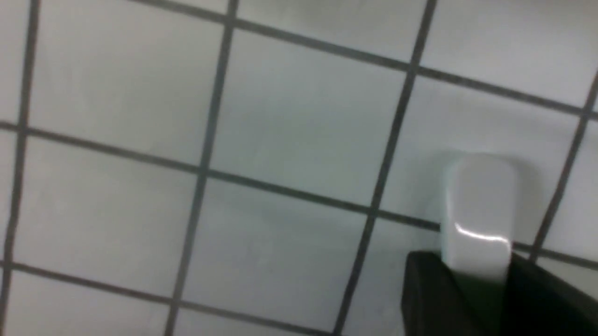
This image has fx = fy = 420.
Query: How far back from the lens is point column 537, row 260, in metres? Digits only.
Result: 0.123
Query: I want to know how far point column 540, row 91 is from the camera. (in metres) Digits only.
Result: 0.114
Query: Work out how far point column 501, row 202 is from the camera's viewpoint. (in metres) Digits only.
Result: 0.106
